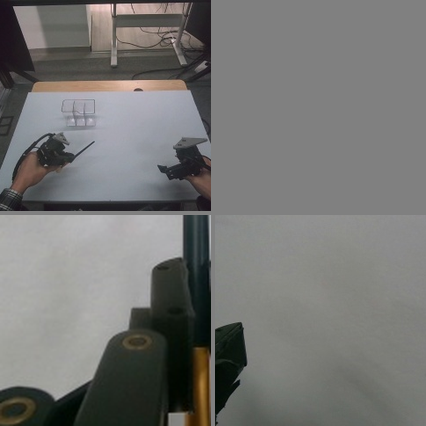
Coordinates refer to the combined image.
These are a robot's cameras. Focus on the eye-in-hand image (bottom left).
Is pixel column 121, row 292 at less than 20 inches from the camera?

yes

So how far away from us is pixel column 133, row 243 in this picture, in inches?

6.6 inches

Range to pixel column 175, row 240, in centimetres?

16.6 centimetres

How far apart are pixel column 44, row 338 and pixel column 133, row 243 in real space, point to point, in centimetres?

5.9 centimetres

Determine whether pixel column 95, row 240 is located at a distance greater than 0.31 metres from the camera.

no

